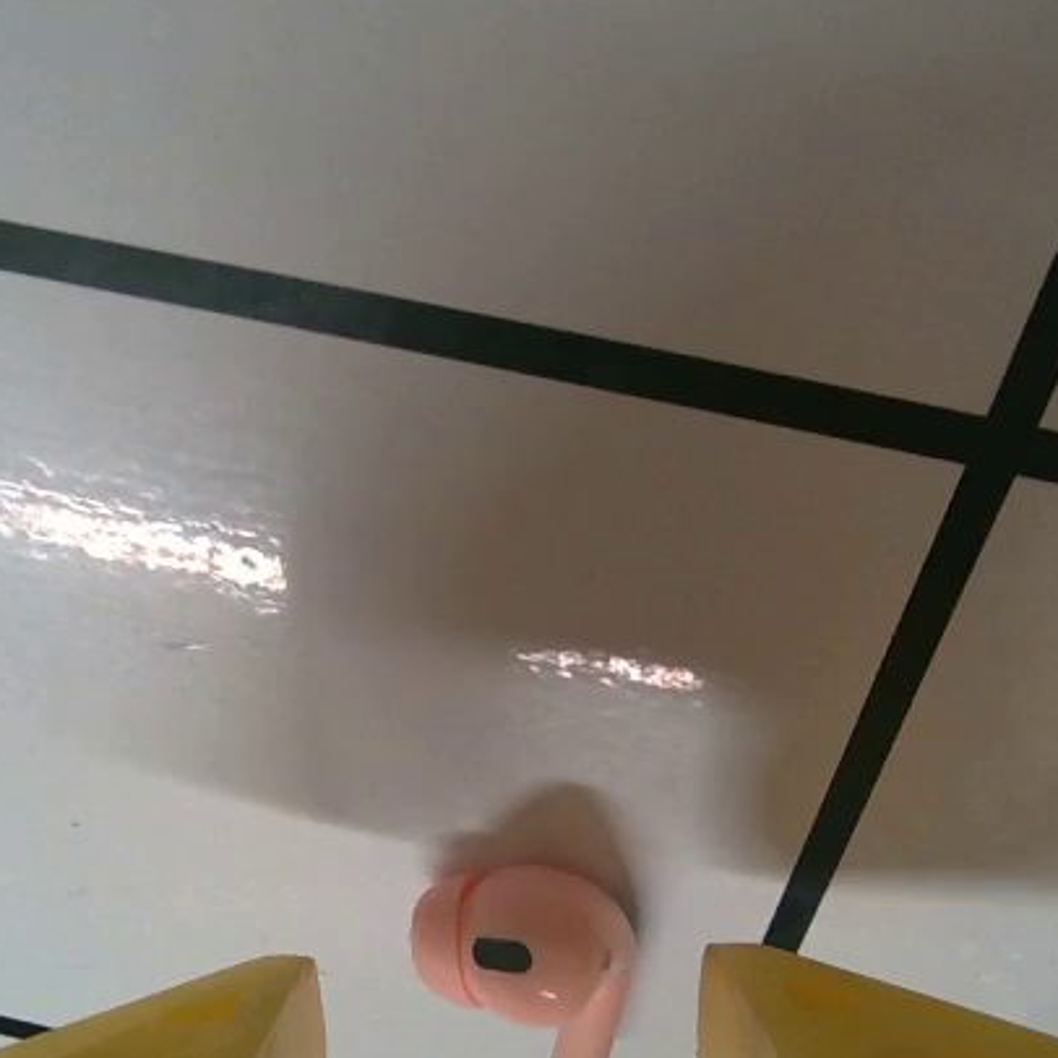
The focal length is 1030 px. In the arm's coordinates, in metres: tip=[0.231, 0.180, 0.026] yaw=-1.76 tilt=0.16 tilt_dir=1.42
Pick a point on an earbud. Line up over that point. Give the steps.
Earbud: pixel (522, 942)
Where the gripper would land: (521, 925)
Offset right in the image: about 0.000 m
Offset up in the image: about -0.002 m
Image right, in the arm's axes = (cos(yaw), sin(yaw)) = (cos(-1.76), sin(-1.76)) = (-0.188, -0.982)
Image up, in the arm's axes = (-sin(yaw), cos(yaw)) = (0.982, -0.188)
Move = offset right * image right + offset up * image up = 0.000 * (-0.188, -0.982) + (-0.002) * (0.982, -0.188) = (-0.002, 0.000) m
New position = tip + move = (0.231, 0.180) + (-0.002, 0.000) = (0.229, 0.180) m
Length of the move = sqrt((-0.002)^2 + 0.000^2) = 0.002 m
Lined up to begin with (within 0.02 m)? 0.002 < 0.02, so yes
